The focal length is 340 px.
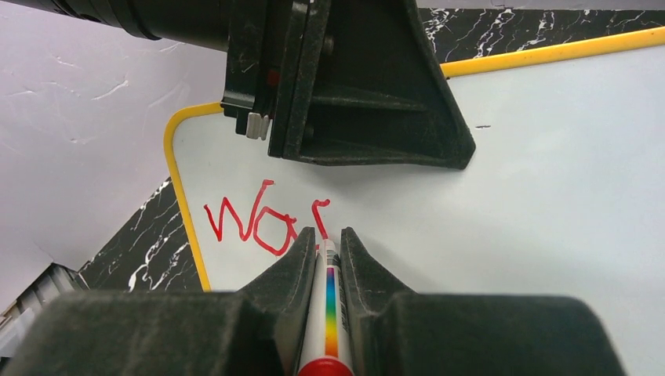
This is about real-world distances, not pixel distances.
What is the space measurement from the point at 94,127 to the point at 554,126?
60.8 centimetres

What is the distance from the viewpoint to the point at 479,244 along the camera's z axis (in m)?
0.15

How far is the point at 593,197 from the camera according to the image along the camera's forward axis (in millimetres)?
133

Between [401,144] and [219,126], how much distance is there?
0.340 feet

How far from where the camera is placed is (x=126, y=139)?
0.56 meters

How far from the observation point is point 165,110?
1.950 ft

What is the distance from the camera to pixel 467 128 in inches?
5.35

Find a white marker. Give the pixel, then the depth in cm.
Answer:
[328, 313], 8.9 cm

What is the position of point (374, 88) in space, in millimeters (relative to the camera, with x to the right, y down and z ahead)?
(15, -36, 120)

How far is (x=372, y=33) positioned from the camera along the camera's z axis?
0.11 metres

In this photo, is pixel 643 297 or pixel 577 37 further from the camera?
pixel 577 37

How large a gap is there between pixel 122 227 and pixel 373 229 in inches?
20.75

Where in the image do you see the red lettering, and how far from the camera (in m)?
(263, 223), 0.193 m

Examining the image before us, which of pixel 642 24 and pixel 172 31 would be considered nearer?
pixel 172 31

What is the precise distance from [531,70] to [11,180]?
2.072 feet

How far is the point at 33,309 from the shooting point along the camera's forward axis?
1.671 ft

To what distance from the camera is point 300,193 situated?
18.0 centimetres

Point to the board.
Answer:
(549, 172)

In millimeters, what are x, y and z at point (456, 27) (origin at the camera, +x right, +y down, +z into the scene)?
(202, -268, 551)

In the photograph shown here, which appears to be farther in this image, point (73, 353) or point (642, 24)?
point (642, 24)
